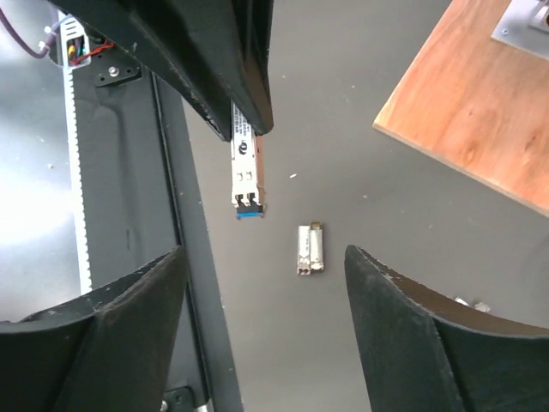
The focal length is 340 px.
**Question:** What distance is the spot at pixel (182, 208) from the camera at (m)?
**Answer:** The camera is 0.43 m from the spot at pixel (182, 208).

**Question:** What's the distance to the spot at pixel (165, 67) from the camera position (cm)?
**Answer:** About 12 cm.

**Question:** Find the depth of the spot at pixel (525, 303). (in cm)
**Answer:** 35 cm, roughly.

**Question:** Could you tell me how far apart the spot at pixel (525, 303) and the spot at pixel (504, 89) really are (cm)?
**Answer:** Approximately 24 cm.

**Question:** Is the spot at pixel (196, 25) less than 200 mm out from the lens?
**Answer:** yes

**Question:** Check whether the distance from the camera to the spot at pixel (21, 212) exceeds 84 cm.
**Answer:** no

